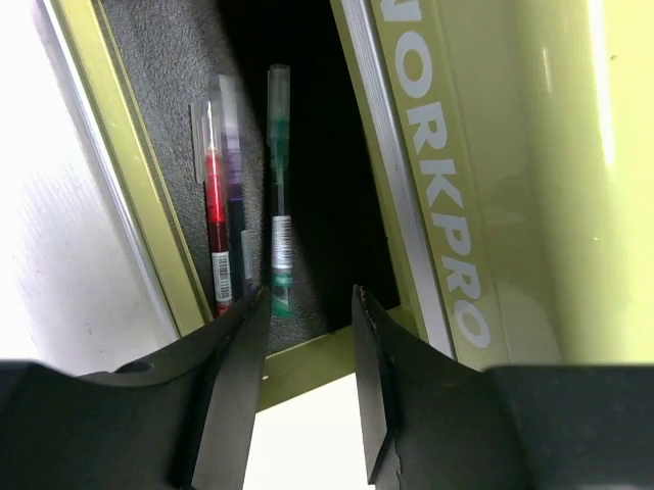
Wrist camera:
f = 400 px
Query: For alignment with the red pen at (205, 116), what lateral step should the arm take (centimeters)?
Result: 6.7 to the left
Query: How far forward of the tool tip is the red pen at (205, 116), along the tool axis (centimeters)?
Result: 13.1
